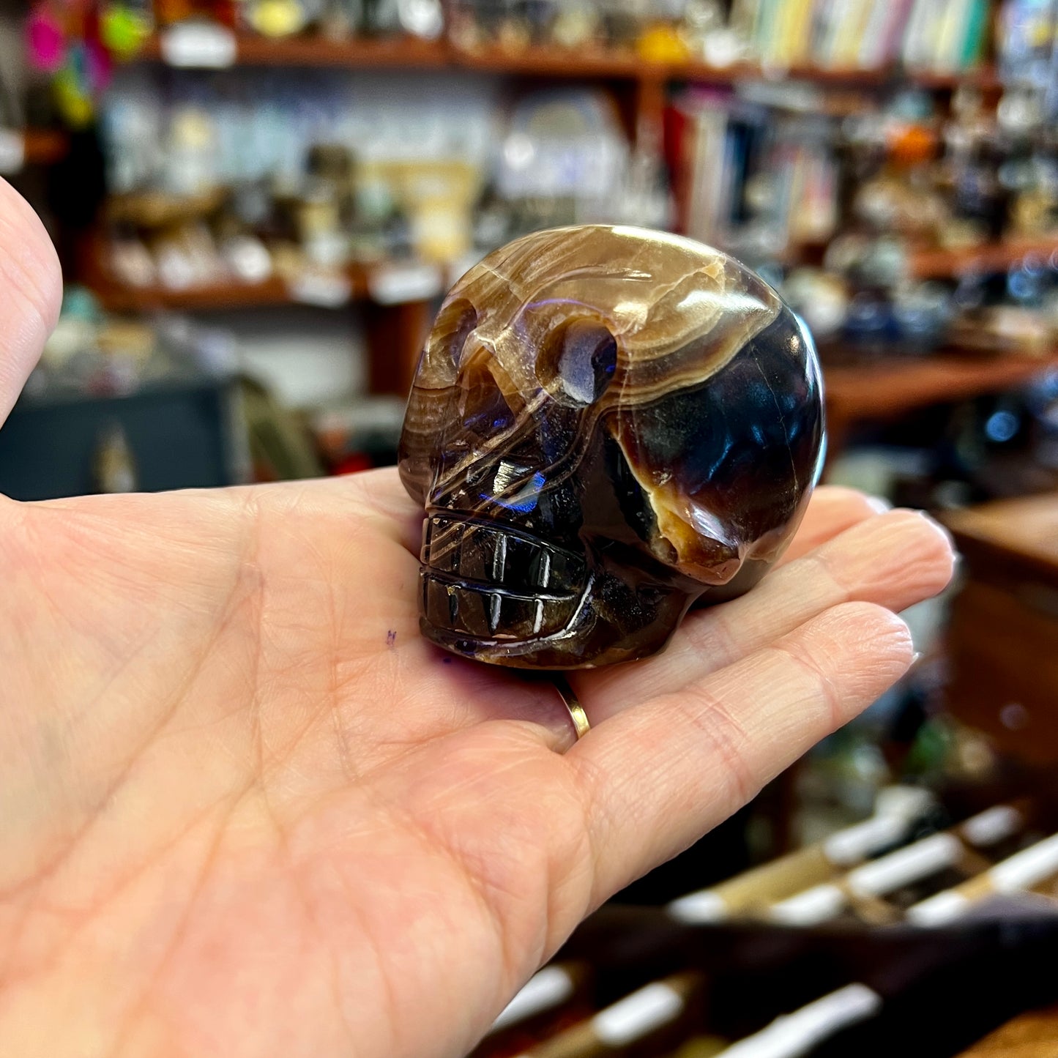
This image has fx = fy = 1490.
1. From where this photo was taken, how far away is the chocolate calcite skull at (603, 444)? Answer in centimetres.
~19.6 cm
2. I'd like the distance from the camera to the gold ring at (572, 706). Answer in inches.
~8.0 in
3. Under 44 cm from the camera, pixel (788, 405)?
yes
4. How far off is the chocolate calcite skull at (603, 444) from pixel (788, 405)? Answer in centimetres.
~2.6 cm
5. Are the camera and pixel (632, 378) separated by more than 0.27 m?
no
